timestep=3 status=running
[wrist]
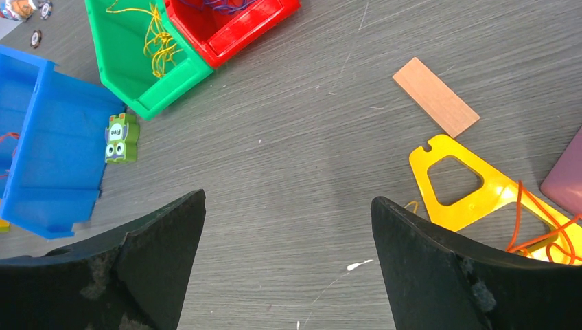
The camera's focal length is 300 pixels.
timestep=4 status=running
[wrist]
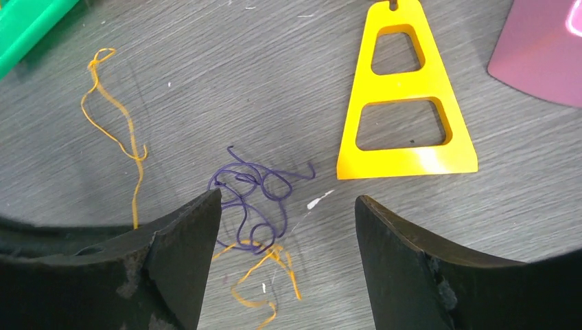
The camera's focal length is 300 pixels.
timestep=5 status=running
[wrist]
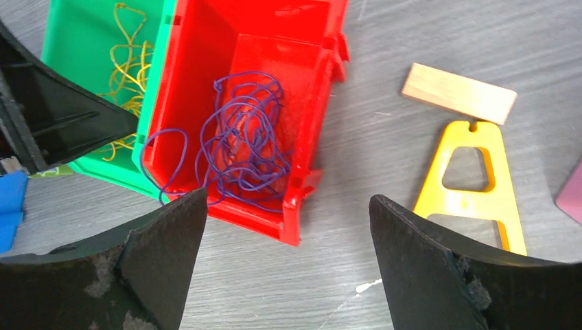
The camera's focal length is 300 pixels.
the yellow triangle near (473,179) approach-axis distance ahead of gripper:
5.7 cm
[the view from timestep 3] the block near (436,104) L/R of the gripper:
Right
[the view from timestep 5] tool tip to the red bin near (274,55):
17.0 cm
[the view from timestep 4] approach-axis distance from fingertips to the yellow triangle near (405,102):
9.5 cm
